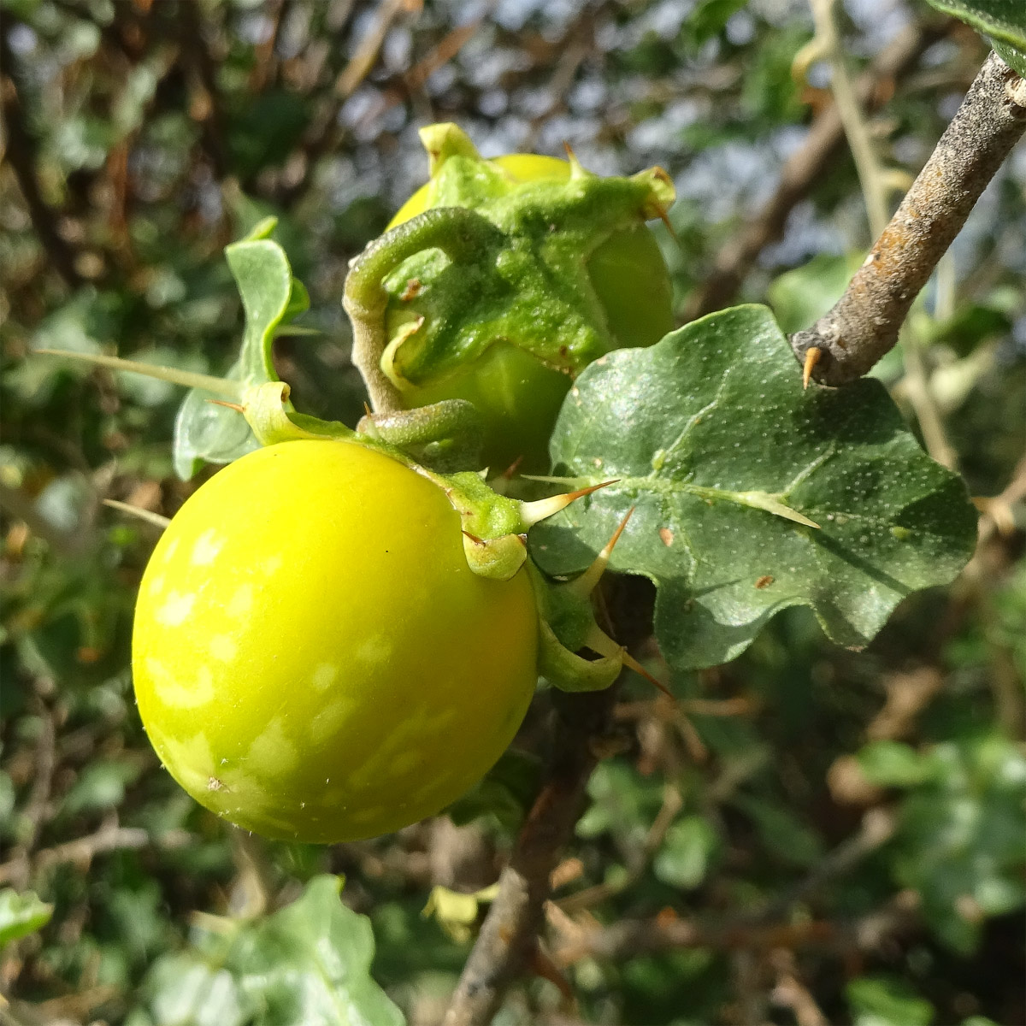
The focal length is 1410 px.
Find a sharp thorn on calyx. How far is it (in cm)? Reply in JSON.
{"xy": [556, 503], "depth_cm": 10.1}
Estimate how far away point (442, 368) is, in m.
0.109
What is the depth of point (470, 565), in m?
0.099
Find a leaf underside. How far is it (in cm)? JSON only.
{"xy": [747, 491], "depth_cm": 10.7}
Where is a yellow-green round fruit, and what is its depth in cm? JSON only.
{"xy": [327, 645], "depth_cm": 9.5}
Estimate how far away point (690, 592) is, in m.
0.105
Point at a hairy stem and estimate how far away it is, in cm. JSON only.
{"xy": [380, 263], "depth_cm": 10.5}
